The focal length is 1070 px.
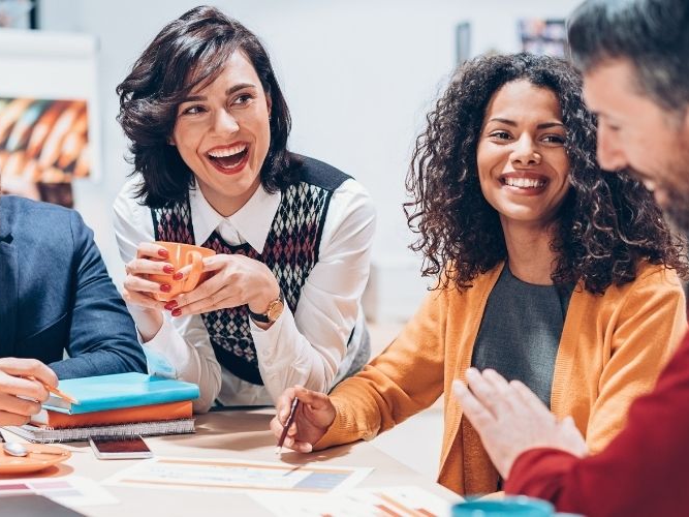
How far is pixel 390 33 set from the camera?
186 inches

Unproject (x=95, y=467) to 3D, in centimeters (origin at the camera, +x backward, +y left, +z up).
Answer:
(-167, 39, -33)

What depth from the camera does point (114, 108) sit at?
4.43m

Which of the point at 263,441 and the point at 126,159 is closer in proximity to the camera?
the point at 263,441

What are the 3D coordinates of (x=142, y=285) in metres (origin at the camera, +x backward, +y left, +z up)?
(-1.90, 0.36, -0.05)

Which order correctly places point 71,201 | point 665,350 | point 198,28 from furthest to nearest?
point 71,201, point 198,28, point 665,350

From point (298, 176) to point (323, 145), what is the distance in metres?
2.44

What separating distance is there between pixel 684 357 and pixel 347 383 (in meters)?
1.04

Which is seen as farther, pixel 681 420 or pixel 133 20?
pixel 133 20

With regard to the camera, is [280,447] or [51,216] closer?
[280,447]

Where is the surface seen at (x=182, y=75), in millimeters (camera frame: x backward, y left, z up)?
(-2124, 323, 363)

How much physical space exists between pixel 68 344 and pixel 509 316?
988mm

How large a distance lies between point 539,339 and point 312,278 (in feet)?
1.60

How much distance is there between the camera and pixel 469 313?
206cm

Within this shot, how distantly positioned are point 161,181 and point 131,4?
2389 millimetres

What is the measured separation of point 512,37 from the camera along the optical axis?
4.86m

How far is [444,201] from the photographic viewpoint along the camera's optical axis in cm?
209

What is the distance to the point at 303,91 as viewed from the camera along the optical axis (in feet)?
15.3

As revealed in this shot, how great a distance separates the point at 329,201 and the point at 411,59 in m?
2.65

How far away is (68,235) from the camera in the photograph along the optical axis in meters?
2.42

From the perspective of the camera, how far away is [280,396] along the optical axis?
2.01 m

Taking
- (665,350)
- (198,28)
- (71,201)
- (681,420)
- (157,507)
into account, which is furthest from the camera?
(71,201)

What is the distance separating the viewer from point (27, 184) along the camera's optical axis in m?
4.24
